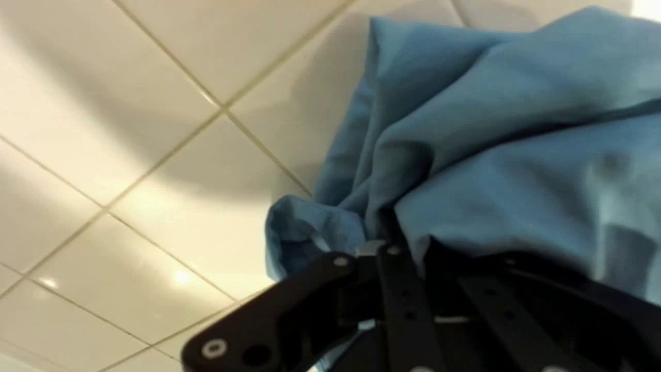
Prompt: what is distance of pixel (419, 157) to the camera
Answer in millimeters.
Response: About 124 millimeters

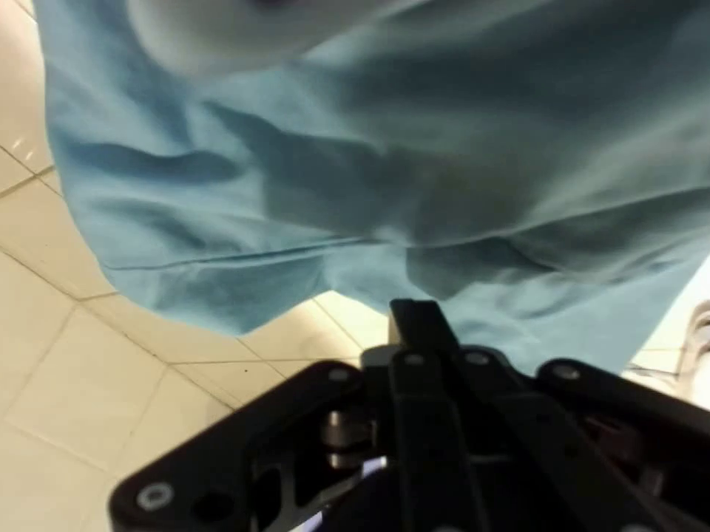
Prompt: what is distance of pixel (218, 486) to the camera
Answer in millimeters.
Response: About 86 millimeters

